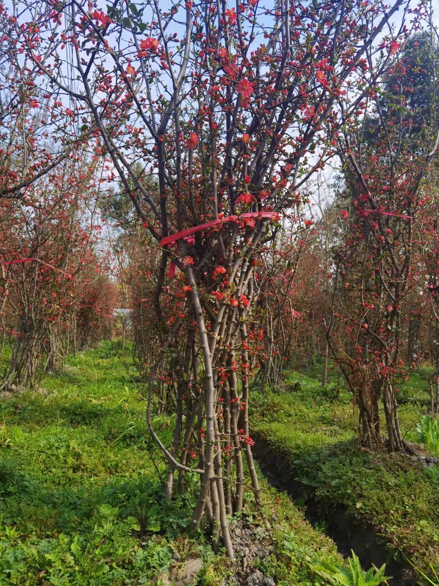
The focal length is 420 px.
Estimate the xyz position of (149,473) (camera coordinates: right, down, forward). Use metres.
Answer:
(-0.60, 1.54, 3.59)

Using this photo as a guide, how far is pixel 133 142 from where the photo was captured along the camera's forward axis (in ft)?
9.35

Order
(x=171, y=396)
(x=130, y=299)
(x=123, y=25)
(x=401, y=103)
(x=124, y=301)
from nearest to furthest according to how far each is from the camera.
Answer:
(x=123, y=25), (x=401, y=103), (x=171, y=396), (x=130, y=299), (x=124, y=301)

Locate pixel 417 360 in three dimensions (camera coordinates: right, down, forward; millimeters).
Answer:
(4261, 1443, 9093)

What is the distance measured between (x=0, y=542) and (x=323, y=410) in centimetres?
471

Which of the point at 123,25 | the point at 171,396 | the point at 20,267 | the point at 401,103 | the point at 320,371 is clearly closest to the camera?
the point at 123,25

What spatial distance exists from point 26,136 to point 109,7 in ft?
8.95

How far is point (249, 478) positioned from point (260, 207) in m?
2.32

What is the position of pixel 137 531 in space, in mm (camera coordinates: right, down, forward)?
(-513, 1484, 2629)

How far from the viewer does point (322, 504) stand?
3.93 meters

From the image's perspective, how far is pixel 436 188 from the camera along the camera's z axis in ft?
18.8

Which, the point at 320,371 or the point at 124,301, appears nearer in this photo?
the point at 320,371

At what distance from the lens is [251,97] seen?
2.90m

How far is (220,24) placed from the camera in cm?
272

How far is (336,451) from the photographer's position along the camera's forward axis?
453cm

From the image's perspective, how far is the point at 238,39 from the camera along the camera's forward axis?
2949 millimetres

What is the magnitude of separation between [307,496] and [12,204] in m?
4.61

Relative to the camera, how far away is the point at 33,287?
5927mm

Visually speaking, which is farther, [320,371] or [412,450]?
[320,371]

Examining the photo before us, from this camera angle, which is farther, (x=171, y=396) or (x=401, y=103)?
(x=171, y=396)

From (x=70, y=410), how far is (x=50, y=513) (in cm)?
260

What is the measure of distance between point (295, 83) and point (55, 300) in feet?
16.0

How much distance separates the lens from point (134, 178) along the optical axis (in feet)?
8.79
